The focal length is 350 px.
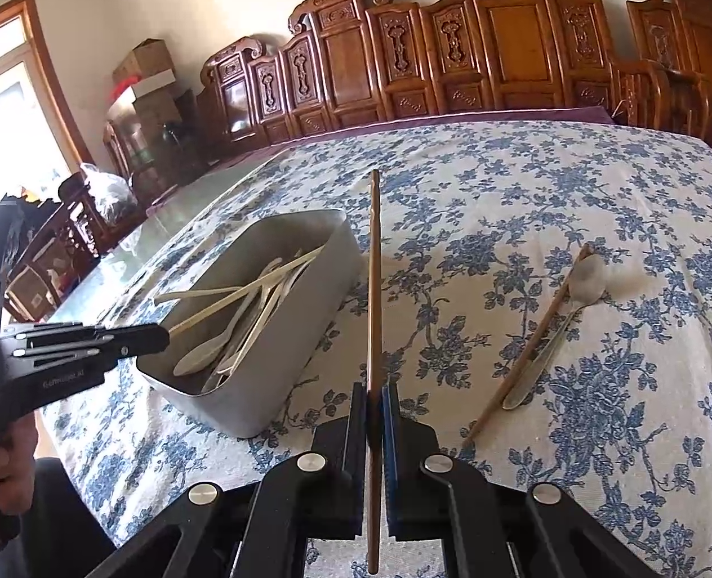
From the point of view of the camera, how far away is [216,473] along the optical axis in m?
0.198

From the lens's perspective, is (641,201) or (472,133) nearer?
(641,201)

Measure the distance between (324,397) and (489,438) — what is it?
11.1cm

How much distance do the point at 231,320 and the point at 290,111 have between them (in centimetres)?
151.2

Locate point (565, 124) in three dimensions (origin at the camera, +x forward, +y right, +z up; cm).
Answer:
(50.6, 38.3, 31.4)

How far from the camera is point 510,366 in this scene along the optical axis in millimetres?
198

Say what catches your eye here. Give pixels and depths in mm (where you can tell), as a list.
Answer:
- brown chopstick [373, 279]
- grey metal tray [313, 274]: 255 mm
- metal spoon [573, 313]: 209 mm

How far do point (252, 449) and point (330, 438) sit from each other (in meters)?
0.147

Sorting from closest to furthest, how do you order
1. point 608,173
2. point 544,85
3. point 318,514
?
point 318,514 < point 608,173 < point 544,85

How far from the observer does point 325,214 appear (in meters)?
0.324

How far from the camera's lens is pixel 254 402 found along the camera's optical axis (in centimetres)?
20.4

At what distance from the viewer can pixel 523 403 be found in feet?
0.574

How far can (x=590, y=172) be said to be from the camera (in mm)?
352

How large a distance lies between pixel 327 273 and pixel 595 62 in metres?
1.266

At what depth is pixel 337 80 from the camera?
4.354 ft

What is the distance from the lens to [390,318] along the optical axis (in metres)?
0.264

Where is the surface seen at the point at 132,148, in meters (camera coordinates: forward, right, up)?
(1.645, -1.344, 0.861)

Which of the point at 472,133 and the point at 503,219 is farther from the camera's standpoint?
the point at 472,133
